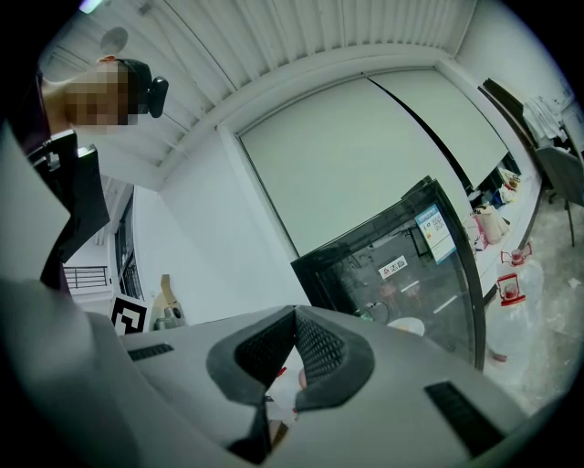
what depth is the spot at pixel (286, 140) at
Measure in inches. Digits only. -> 45.0
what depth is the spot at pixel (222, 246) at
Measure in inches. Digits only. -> 39.1
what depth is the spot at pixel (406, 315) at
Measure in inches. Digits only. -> 15.1
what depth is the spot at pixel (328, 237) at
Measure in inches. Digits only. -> 39.4
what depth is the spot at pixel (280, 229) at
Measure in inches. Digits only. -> 39.9
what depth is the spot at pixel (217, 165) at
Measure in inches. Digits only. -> 43.1
